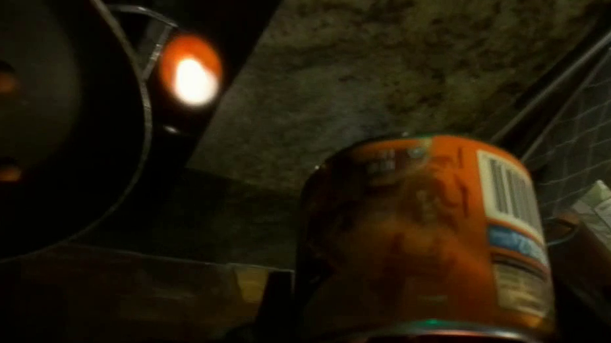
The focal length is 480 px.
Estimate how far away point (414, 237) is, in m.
0.124
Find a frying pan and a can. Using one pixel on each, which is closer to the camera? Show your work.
Frying pan: pixel (70, 126), depth: about 27.8 cm
Can: pixel (424, 262), depth: about 12.1 cm
Depths: 12.1 < 27.8
Answer: can
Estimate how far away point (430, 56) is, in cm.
41.0
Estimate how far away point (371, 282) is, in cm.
12.1
